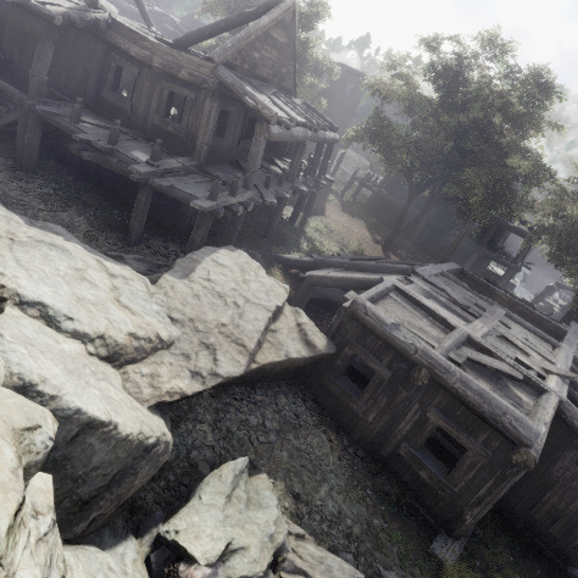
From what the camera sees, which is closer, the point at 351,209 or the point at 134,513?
the point at 134,513

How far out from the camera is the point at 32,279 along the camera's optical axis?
5.84 meters

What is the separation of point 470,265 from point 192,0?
146ft

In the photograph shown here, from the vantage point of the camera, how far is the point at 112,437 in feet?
16.0

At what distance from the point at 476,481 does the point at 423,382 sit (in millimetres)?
2117

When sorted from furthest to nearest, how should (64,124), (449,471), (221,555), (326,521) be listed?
(64,124) → (449,471) → (326,521) → (221,555)

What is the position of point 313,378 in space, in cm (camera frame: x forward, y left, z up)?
(1048, -63, -234)

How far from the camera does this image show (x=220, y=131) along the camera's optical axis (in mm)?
14108

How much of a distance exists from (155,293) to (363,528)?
6290 mm

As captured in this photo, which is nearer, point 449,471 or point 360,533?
point 360,533

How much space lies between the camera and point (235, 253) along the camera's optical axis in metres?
11.5

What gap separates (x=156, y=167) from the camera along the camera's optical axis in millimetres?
11161

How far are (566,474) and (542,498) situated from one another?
82 cm

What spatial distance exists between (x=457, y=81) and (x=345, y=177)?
4029 centimetres

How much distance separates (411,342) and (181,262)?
18.6 ft

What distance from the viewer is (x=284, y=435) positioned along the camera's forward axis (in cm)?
892

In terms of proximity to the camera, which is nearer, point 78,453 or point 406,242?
point 78,453

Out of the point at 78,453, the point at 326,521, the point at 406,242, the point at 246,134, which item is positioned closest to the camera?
the point at 78,453

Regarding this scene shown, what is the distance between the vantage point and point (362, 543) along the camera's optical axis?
7.72 m

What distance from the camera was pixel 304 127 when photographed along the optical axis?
15.9 metres

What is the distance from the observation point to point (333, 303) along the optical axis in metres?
15.9

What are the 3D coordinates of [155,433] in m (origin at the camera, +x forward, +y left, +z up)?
(5.63, 1.95, -2.09)

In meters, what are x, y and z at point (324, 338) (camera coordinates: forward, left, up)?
(9.72, -0.85, -1.19)
